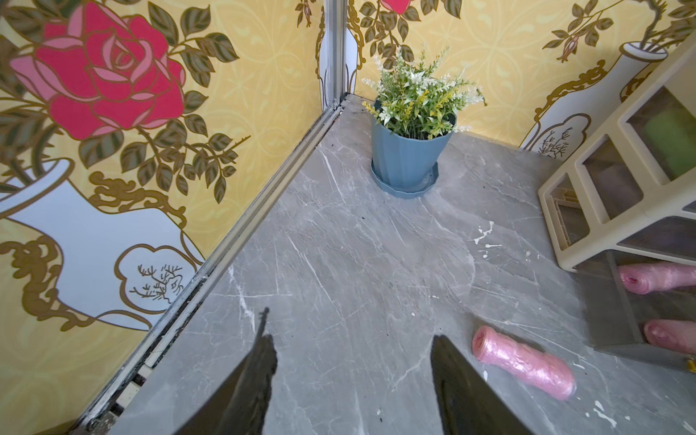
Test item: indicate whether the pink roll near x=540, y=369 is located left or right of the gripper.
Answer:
right
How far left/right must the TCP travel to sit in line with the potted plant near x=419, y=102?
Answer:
9.2 cm to the right
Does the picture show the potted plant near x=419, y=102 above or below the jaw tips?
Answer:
above
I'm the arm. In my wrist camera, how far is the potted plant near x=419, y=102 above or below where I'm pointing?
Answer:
6.3 cm up
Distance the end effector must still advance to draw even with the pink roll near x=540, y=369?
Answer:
11.2 cm
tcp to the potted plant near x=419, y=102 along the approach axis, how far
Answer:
28.9 cm
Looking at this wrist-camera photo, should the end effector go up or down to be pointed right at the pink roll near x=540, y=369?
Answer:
down
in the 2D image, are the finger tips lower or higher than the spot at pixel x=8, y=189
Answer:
lower
